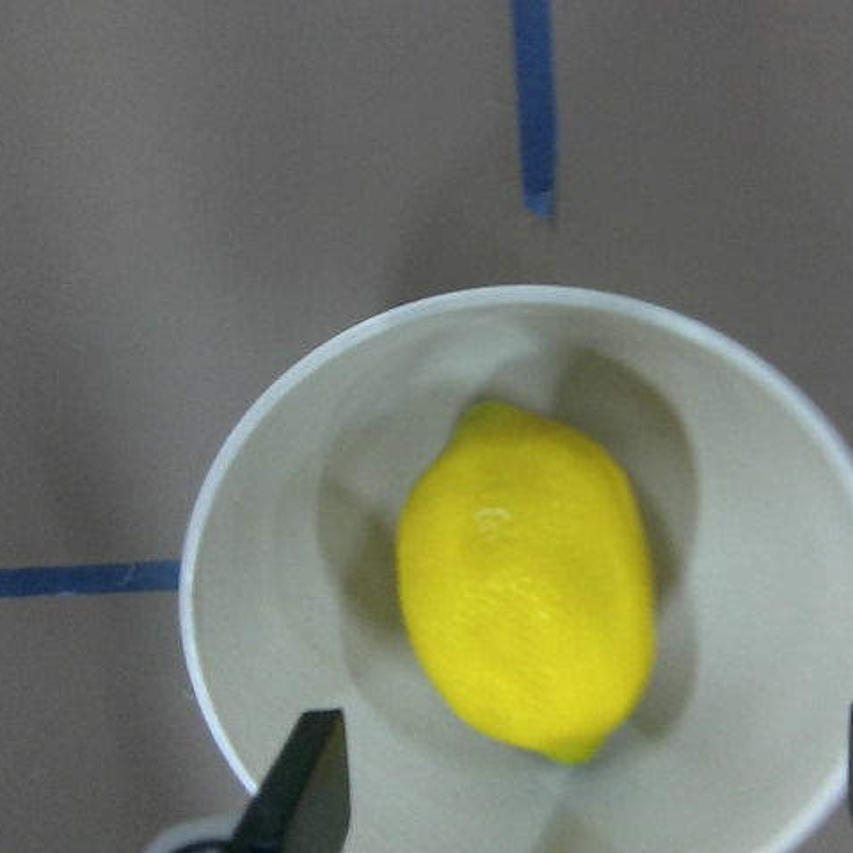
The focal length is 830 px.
How far forward, along the gripper's axis, is the lemon from the tips of the jaws?
About 25 mm.
How far left or right of the fingertips is the bowl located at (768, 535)?
49 mm right.
Distance and direction, both horizontal and vertical, from the gripper's aim to the lemon?
12 mm left, 22 mm up.
Determine, in the wrist camera frame, whether the TCP must shift up or down to point straight at the bowl.
Up.
how far do the fingers have to go forward to get to the bowl
About 54 mm.
